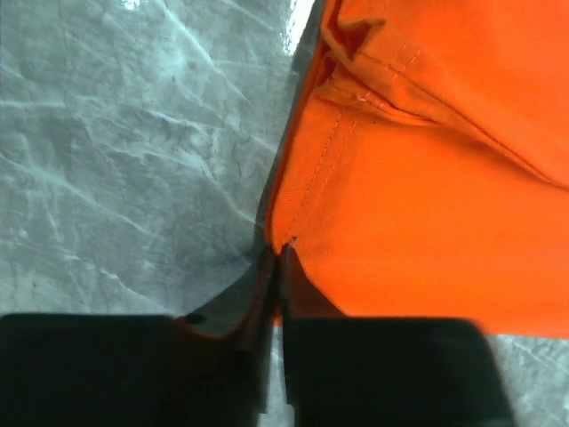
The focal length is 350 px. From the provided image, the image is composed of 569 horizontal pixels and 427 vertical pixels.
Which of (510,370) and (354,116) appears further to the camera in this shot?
(510,370)

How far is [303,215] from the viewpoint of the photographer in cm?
14.6

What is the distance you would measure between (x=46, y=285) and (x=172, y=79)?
0.09 meters

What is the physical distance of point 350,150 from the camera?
0.14m

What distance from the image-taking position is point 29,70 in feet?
0.36

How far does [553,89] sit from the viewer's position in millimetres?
148

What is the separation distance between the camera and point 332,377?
30 mm

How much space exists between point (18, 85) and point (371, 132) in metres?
0.12

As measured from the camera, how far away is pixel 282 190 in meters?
0.14

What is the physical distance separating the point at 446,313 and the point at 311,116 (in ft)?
0.43

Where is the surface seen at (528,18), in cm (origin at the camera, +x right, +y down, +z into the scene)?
(9.2, -7.5, 13.5)

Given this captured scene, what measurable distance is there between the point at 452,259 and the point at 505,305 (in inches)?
2.12

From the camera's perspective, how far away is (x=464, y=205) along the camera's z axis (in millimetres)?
163

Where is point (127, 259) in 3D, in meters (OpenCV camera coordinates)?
(-0.066, 0.019, 0.139)

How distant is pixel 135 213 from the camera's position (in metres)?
0.13

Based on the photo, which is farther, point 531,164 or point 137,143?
point 531,164
